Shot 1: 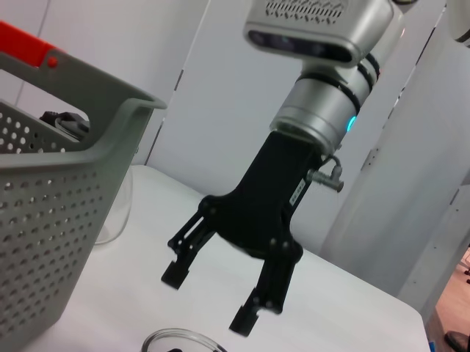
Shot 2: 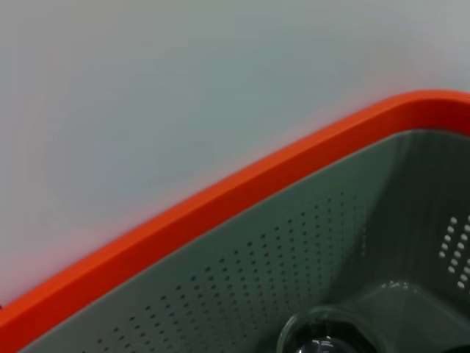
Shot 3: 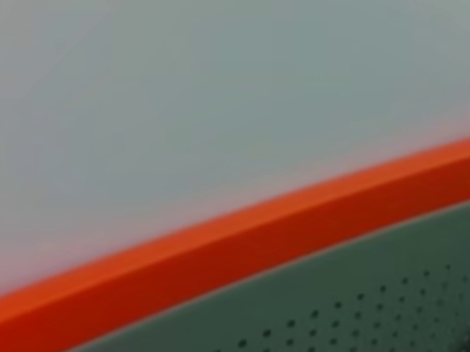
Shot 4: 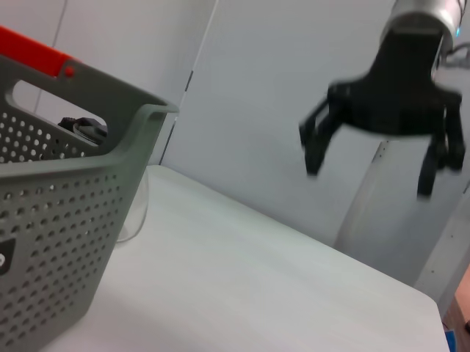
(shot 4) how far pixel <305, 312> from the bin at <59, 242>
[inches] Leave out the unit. 13.8
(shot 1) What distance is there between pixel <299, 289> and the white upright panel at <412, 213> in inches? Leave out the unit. 14.5
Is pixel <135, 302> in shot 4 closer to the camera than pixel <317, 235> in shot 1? yes
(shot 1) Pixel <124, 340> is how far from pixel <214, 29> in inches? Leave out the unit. 24.9
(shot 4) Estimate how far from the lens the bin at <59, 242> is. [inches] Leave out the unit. 10.9
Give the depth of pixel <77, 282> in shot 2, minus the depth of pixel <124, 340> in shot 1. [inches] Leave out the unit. -6.0
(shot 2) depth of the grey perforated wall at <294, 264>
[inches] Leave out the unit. 12.3
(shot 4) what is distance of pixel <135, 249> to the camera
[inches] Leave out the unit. 20.7
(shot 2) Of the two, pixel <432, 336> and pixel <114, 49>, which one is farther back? pixel <432, 336>
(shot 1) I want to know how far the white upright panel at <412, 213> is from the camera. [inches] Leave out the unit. 34.7
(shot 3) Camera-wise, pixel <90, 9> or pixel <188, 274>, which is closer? pixel <90, 9>
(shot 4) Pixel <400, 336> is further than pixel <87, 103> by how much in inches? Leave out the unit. 7.4
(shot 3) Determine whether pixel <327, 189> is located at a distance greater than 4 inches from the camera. yes
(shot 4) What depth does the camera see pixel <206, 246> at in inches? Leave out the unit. 24.3
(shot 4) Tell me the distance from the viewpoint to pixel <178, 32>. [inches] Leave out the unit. 31.0
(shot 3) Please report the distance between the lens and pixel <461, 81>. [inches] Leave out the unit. 10.4
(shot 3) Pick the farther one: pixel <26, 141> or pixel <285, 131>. pixel <285, 131>
